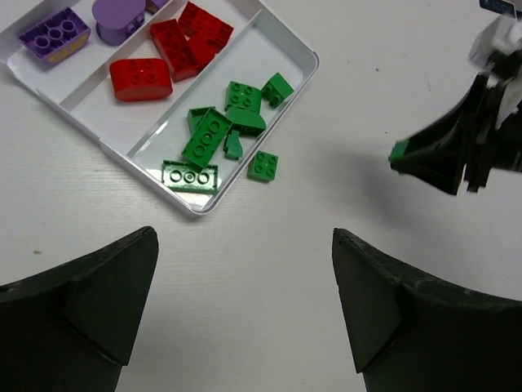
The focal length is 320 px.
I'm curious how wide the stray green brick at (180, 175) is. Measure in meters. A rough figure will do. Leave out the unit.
0.03
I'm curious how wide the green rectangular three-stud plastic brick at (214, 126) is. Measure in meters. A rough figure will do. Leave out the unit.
0.03
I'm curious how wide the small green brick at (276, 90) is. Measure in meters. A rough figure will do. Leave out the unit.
0.03
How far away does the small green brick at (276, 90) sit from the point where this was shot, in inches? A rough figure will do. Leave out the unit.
16
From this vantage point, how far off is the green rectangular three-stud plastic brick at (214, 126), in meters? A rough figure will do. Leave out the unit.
0.37
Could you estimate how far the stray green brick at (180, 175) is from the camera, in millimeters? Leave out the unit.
372
